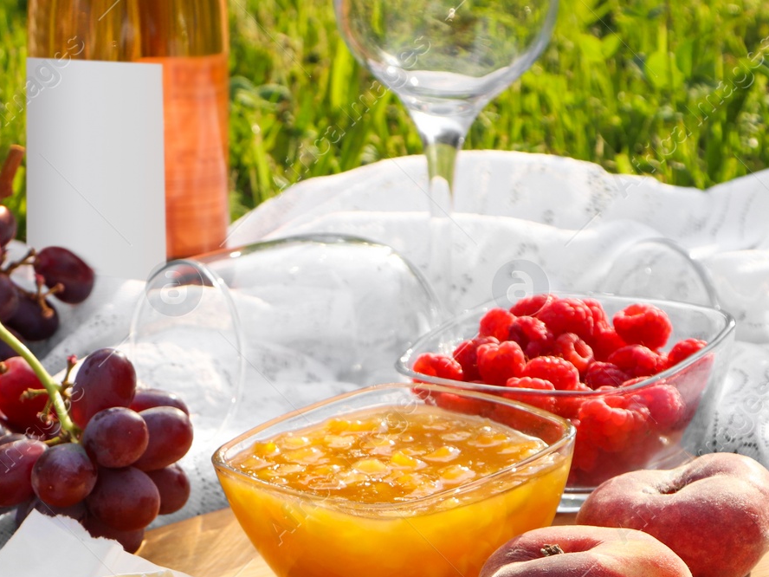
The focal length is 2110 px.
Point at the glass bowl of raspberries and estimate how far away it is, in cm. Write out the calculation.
Pixel: (591, 372)
Opposite edges: (414, 344), (715, 394)
Span in pixels = √((715 - 414)² + (394 - 344)²) = 305 px
Physical span ≈ 11.9 cm
Depth = focal length · physical span / span in pixels = 2110 · 11.9 / 305 = 82.3 cm
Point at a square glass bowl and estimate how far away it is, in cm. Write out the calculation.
Pixel: (403, 530)
Opposite edges: (250, 538), (566, 475)
Span in pixels = √((566 - 250)² + (538 - 475)²) = 322 px
Physical span ≈ 11.5 cm
Depth = focal length · physical span / span in pixels = 2110 · 11.5 / 322 = 75.4 cm
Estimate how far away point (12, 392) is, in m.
0.832
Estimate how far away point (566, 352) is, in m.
0.822
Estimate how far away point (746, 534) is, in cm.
74.9
